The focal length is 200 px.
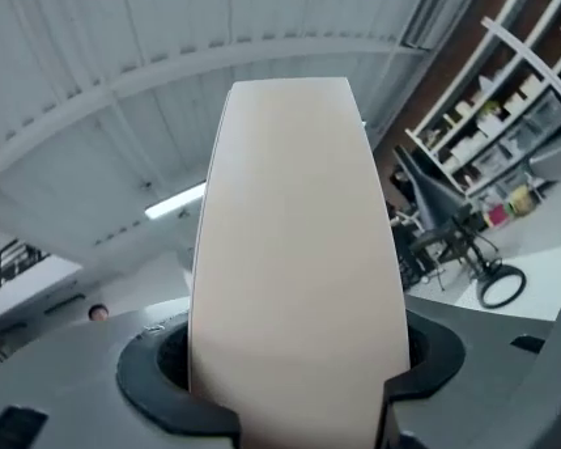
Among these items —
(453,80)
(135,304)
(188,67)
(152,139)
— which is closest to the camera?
(188,67)

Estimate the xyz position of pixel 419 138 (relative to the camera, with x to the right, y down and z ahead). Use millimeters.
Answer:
(2331, -1386, 2670)

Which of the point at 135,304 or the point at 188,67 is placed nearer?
the point at 188,67

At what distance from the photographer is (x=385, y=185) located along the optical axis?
4.364 metres

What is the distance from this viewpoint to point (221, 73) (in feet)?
4.857

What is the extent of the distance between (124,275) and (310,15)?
5235mm

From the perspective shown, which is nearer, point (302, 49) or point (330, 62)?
point (302, 49)

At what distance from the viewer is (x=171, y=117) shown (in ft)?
5.342

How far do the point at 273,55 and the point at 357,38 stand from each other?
4.023ft

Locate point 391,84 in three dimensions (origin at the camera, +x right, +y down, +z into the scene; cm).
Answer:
(197.6, -242.9, 265.6)

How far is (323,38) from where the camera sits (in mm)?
1484

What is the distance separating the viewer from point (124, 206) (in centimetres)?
226.8

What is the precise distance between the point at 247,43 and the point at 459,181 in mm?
3470

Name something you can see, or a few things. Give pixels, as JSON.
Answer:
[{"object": "slab", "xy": [298, 293]}]

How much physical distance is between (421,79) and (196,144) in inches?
150.93

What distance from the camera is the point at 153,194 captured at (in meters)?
2.406

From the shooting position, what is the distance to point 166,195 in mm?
2573

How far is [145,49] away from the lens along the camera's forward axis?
0.963 m
